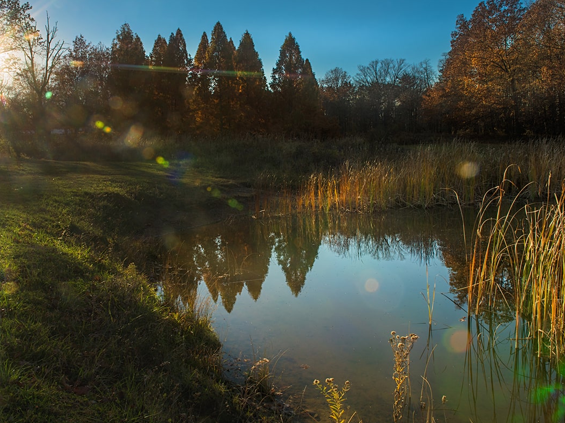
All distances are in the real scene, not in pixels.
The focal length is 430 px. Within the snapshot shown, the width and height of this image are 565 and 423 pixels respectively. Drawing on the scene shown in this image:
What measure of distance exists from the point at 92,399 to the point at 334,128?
3550 centimetres

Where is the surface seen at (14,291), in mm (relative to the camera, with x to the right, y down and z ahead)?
(-2259, 678, 3521)

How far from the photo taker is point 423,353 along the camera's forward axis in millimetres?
3848

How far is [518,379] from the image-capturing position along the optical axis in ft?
11.2

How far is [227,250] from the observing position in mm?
7667

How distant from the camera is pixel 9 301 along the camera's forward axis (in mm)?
3319

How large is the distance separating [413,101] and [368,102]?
17.0 feet

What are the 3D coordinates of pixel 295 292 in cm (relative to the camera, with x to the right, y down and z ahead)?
(16, 103, 551)

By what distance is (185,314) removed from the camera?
4.02 m

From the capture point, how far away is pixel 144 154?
18.0m

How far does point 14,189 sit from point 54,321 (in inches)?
241

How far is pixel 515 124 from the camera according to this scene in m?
32.6

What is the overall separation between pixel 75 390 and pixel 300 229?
23.0ft

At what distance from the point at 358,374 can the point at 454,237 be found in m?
5.29

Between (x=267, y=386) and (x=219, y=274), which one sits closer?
(x=267, y=386)

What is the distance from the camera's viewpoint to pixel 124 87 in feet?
100

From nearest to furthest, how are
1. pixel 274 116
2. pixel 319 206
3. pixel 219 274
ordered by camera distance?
pixel 219 274, pixel 319 206, pixel 274 116

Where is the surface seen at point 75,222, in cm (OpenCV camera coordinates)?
(-333, 17, 675)

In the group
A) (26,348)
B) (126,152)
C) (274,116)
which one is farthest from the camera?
(274,116)

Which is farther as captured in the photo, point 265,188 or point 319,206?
point 265,188

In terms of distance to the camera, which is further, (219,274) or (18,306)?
(219,274)

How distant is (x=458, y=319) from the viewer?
445 cm

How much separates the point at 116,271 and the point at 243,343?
6.31 ft
